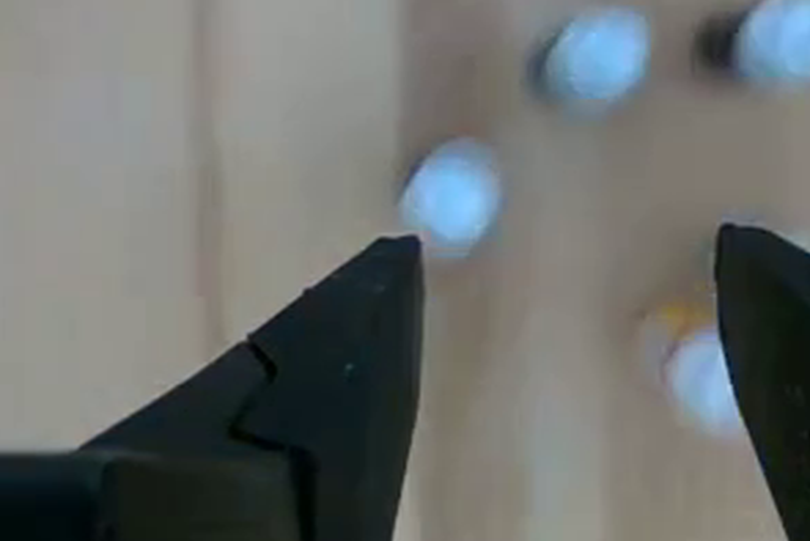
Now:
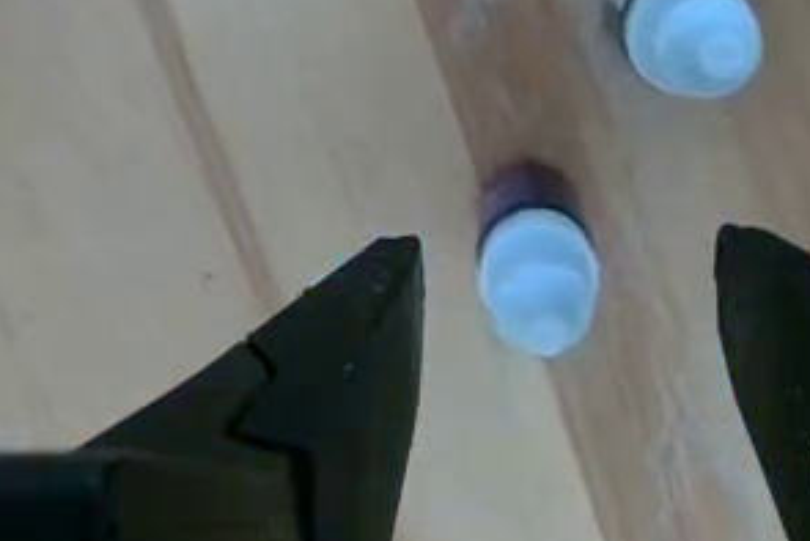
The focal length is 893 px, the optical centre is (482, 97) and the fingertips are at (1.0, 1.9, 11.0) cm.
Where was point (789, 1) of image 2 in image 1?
[654, 89]
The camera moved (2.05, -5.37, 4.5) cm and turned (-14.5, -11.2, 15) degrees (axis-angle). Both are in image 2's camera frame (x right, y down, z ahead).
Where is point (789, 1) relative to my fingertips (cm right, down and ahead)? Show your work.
Match in image 1: (654, 89)
Lens distortion: small
Corrected for the turn = (654, 89) rotated by (14.5, 11.2, -15) degrees = (815, -223)
Parallax in y = -223 - 1 = -224 px
Pixels from centre = -223 - 97 = -320 px
Depth = (focal length · move down - pixels from centre · move ahead) / parallax = (893 · (-5.37) - (-320) · 4.5) / (-224) = (-4795.41 - (-1440)) / (-224) = -3355.41 / (-224) = 15.0 cm
Right of the camera = (x - centre x) · depth / focal length = (789 - 482) · 15.0 / 893 = 5.2 cm
Down from the camera = (y - centre y) · depth / focal length = (1 - 97) · 15.0 / 893 = -1.6 cm
From the fingertips = (right, down, depth) - fingertips = (5.2, -1.6, 15.0) - (1.0, 1.9, 11.0) = (4.2, -3.5, 4.0) cm
Would closing now pinch that exact spot? no
